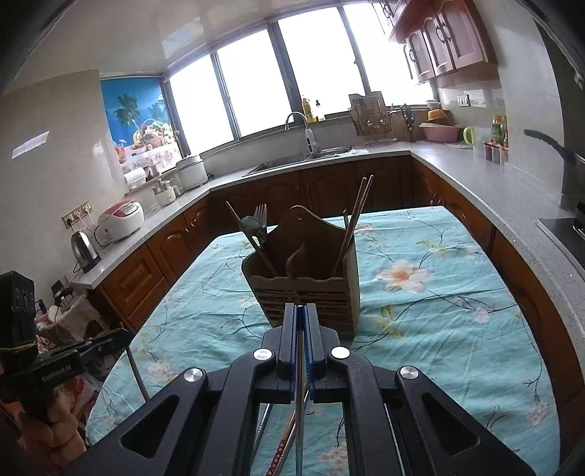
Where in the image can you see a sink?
(304,157)

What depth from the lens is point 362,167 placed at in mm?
1164

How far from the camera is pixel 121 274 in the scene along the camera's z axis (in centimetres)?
79.0

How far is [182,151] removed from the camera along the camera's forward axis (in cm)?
193.9

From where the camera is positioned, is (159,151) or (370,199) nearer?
(370,199)

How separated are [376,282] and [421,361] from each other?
16.5 cm

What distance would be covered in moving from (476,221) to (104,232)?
1722 mm

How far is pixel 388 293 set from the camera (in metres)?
0.336

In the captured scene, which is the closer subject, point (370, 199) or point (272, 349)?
point (272, 349)

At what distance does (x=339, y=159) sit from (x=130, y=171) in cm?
160.7

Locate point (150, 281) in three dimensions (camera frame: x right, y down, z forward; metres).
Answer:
(-0.746, 0.155, 0.963)

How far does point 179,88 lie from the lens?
1.604m

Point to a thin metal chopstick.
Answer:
(299, 403)

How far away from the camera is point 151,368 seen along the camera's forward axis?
29.9 centimetres

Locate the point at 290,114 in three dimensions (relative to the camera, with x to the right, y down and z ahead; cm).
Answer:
(-4.8, -102.7, 147.9)

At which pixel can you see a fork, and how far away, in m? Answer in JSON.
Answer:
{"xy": [260, 216], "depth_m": 0.319}

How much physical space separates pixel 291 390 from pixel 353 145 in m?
1.684

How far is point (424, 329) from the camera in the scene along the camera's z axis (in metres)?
0.261

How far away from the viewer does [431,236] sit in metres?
0.428

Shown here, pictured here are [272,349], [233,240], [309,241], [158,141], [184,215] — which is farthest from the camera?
[158,141]
